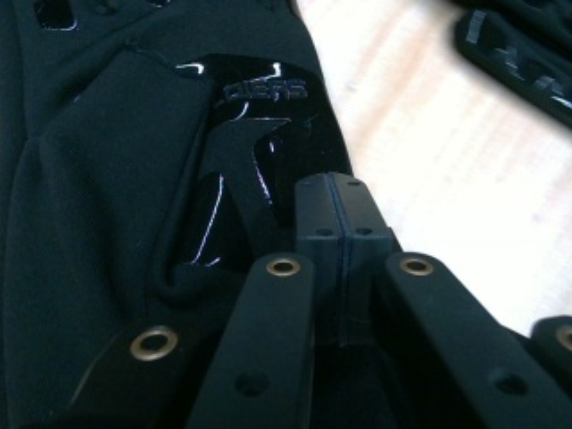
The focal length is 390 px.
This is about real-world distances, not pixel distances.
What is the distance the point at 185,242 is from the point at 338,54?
0.294ft

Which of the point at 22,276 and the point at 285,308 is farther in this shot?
the point at 22,276

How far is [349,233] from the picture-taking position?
0.272ft

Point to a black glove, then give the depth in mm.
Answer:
[145, 206], 104 mm

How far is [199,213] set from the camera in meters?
0.104

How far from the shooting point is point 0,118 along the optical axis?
4.29 inches

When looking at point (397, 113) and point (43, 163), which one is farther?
point (397, 113)

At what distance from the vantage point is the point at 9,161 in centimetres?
10.5

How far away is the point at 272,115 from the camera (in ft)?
0.387

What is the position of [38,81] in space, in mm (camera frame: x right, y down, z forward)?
(-73, -39, 117)

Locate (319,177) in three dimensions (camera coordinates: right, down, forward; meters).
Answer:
(0.010, -0.010, 0.111)

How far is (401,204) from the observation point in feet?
0.406

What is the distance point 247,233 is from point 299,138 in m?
0.033

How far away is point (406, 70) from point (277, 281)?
0.107m

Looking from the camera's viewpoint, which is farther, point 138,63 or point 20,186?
point 138,63

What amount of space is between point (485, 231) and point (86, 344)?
11.8cm

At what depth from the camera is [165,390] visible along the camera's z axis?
52 millimetres

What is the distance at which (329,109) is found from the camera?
0.121m
